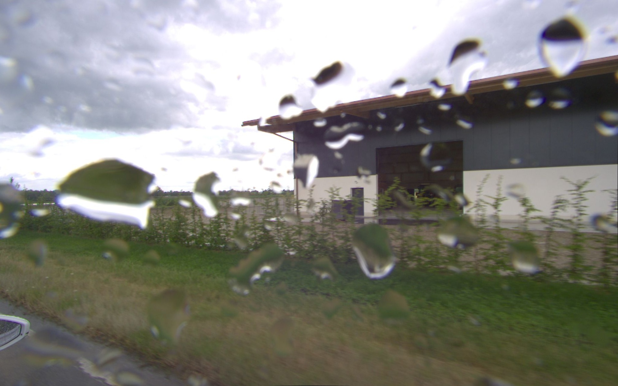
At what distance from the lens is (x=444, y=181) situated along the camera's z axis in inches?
1636

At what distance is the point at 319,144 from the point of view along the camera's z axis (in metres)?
26.4

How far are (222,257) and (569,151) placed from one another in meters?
20.0

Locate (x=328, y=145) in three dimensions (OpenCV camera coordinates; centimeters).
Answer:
(158, -421, 2603)

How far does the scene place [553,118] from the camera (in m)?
18.3

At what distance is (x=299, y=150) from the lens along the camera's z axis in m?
27.5

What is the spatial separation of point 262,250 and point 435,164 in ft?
126

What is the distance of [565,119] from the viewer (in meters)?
18.1

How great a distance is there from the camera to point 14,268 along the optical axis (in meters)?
6.27

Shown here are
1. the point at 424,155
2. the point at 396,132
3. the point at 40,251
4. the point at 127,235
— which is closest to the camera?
the point at 40,251

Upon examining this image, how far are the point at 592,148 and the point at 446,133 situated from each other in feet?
25.0

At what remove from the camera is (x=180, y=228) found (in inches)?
421

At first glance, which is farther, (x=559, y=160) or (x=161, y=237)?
(x=559, y=160)

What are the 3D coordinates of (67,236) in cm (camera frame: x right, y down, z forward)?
(-1094, 162, 1429)

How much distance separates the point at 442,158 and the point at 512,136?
23.1m

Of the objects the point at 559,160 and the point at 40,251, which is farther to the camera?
the point at 559,160

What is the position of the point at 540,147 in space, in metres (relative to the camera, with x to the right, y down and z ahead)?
(13.68, -2.93, 18.68)

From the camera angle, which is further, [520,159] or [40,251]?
[520,159]

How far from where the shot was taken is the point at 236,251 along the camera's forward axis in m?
9.47

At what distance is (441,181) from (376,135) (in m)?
21.9

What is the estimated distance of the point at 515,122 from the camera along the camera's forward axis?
63.4 feet

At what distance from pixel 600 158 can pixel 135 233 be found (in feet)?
77.0

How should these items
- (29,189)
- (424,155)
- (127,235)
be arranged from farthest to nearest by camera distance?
1. (424,155)
2. (29,189)
3. (127,235)
